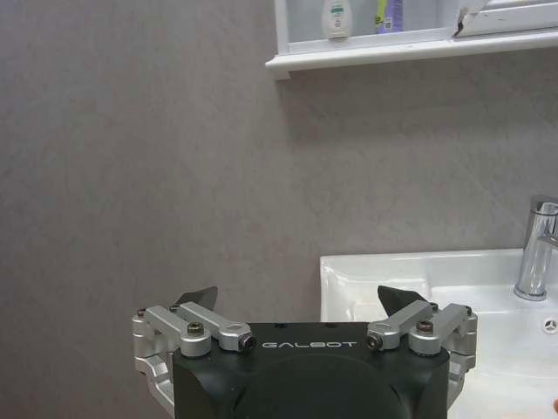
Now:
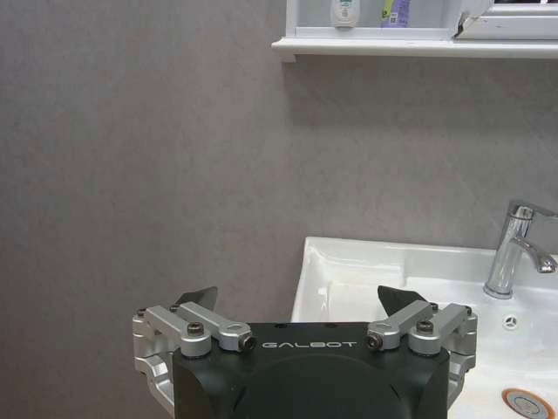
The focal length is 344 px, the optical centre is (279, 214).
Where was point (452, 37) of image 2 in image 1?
[453, 36]
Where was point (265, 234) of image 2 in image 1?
[277, 258]
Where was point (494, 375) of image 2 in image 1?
[541, 386]
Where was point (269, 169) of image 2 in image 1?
[275, 191]
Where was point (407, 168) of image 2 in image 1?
[418, 174]
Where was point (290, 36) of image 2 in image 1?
[283, 53]
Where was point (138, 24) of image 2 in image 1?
[126, 58]
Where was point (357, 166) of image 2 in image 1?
[366, 177]
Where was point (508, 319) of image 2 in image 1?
[548, 323]
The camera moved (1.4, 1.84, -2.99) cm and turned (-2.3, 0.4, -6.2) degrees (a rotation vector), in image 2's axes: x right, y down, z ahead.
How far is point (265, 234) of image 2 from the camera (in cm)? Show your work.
Match in image 1: (277, 258)
Lens distortion: small
With the camera's turn undone = (277, 258) rotated by (2.3, -0.4, 6.2) degrees = (271, 243)
Parallax in y = 243 - 234 = 9 px, too small to triangulate
Estimated depth ≈ 78.5 cm
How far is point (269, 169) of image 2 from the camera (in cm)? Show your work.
Match in image 1: (275, 191)
Lens distortion: small
With the camera's turn undone = (275, 191) rotated by (2.3, -0.4, 6.2) degrees = (276, 177)
Parallax in y = 177 - 169 = 8 px, too small to triangulate
Estimated depth ≈ 74.2 cm
